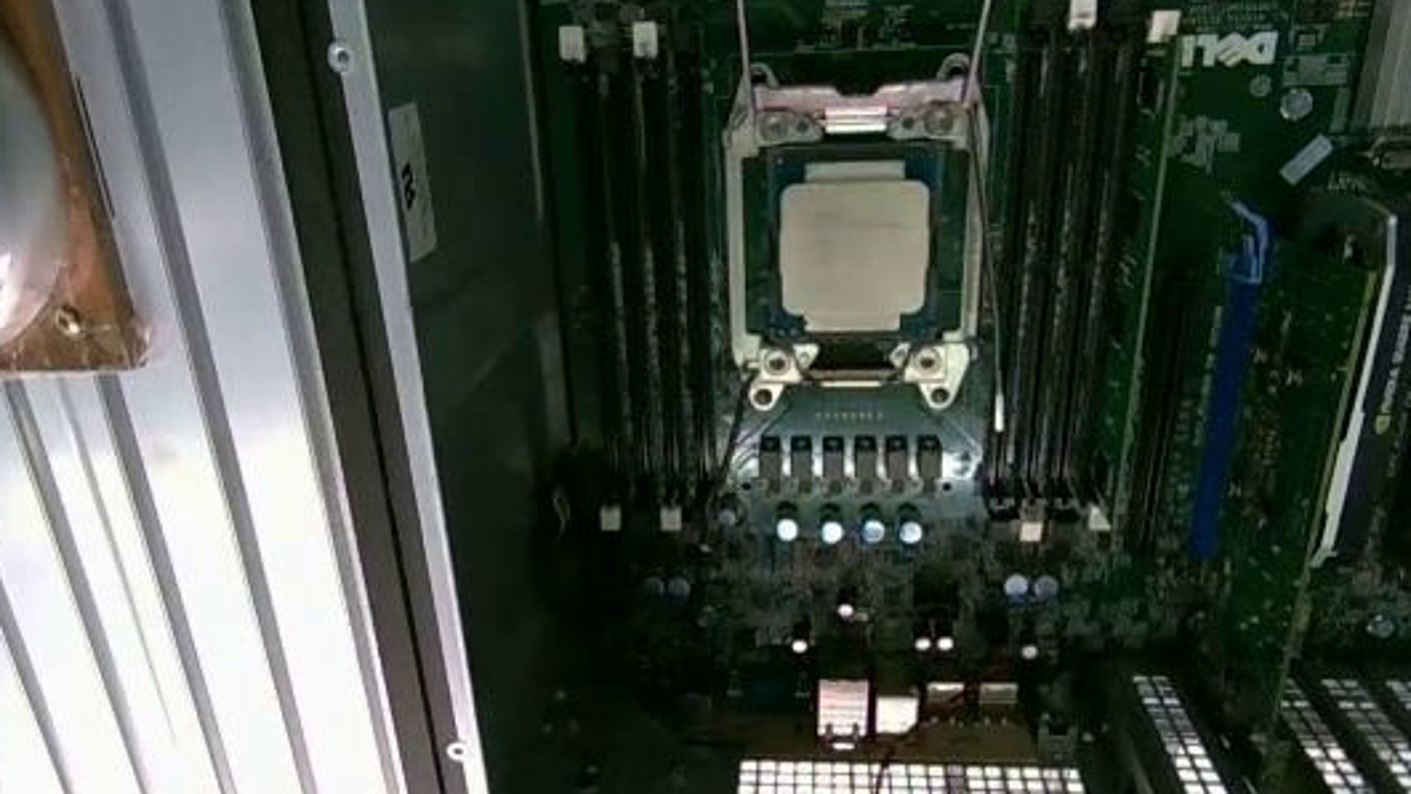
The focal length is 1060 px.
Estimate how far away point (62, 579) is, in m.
0.432
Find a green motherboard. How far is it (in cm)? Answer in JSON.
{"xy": [1164, 592], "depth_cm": 35.6}
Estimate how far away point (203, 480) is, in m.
0.403
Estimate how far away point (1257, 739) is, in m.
0.300
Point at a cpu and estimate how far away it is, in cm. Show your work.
Position in the image: (853, 254)
Edge pixels: (854, 163), (854, 331)
Span in pixels = 331 - 163 = 168 px
Real span ≈ 4.8 cm
Depth = focal length * real span / span in pixels = 1060 * 4.8 / 168 = 30.3 cm
